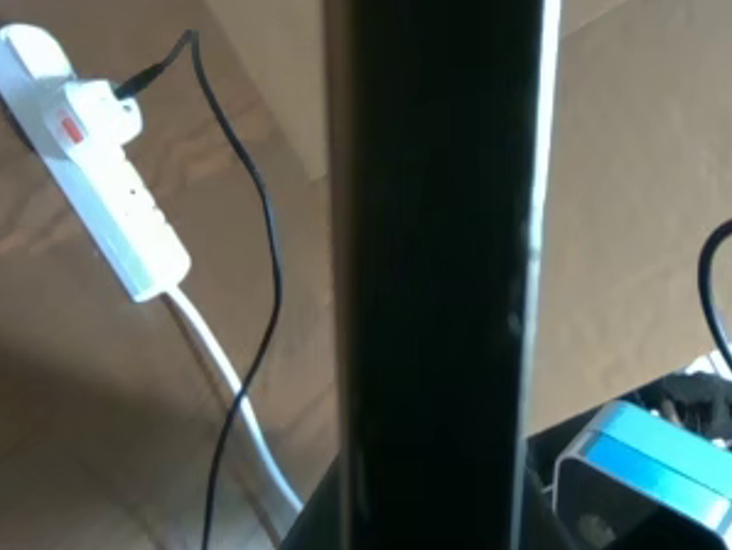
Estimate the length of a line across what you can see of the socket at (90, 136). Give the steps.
True span: about 20.4 cm
Opposite edges: (18, 25), (183, 278)
Apparent span = sqrt((183 - 18)^2 + (278 - 25)^2) = 302 px
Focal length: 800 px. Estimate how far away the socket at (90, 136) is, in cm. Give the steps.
Distance = focal length * true span / apparent span = 800 * 20.4 / 302 = 54.0 cm
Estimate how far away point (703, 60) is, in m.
0.86
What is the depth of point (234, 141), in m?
0.82
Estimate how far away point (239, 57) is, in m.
0.96
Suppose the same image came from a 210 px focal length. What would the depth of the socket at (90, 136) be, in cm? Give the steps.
Distance = focal length * true span / apparent span = 210 * 20.4 / 302 = 14.2 cm
